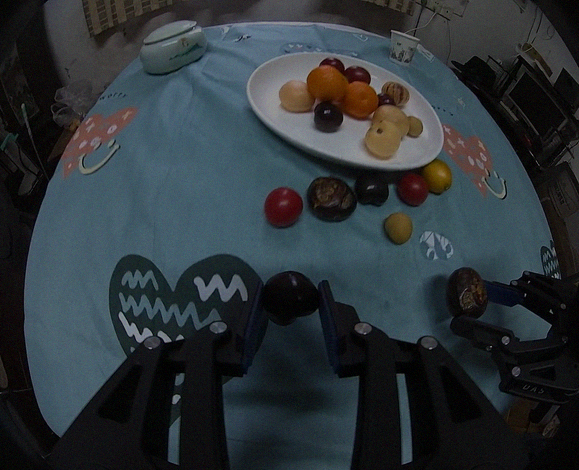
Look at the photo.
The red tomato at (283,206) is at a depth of 16.8 centimeters.
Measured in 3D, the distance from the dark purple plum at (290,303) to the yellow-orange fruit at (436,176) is 19.6 centimeters.
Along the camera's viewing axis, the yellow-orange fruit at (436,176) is 19.0 centimeters out.
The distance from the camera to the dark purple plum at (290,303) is 11.1 centimeters.
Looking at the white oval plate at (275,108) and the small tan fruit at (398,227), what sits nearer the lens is the small tan fruit.
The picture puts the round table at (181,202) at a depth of 18.3 centimeters.
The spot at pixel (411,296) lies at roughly 16.5 centimeters from the camera.
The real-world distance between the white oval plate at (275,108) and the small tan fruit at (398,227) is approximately 18.7 centimeters.
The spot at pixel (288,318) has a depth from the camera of 11.5 centimeters.
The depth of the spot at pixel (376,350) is 6.4 centimeters.
